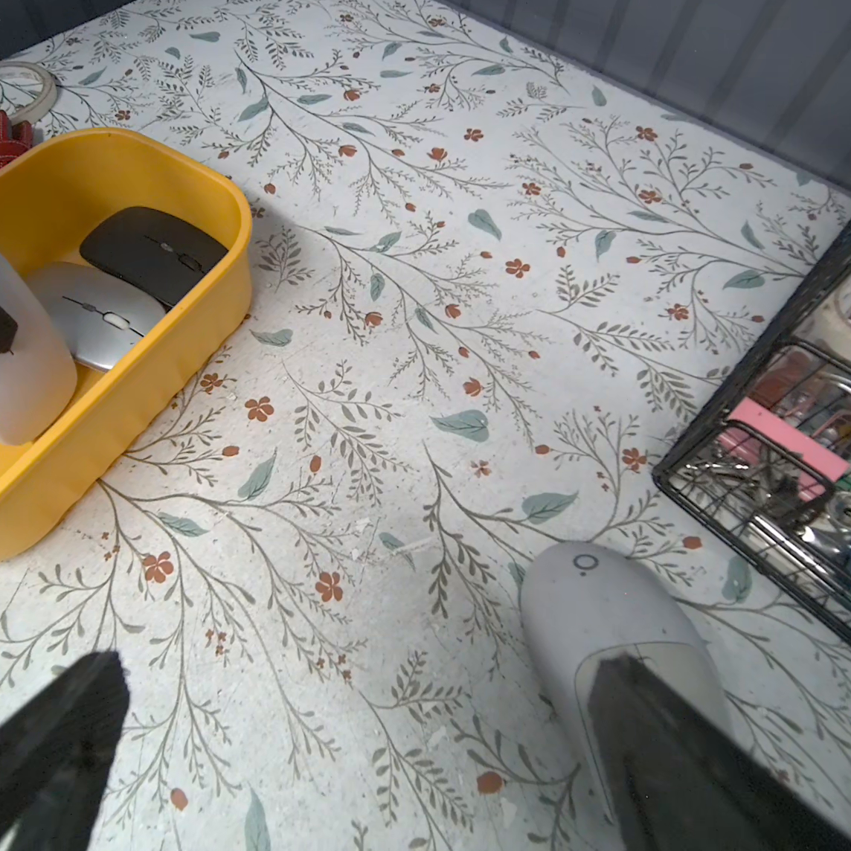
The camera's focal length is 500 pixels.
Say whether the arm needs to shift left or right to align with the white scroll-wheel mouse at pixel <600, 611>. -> right
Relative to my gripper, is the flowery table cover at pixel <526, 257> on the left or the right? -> right
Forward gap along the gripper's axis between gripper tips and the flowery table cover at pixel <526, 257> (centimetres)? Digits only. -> 29.7
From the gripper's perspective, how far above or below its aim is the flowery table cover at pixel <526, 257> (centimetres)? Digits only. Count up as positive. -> 1.2
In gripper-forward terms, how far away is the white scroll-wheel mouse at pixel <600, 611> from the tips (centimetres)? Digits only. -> 9.0
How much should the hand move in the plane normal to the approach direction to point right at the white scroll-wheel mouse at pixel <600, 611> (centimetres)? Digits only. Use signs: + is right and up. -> 10.0, -8.3
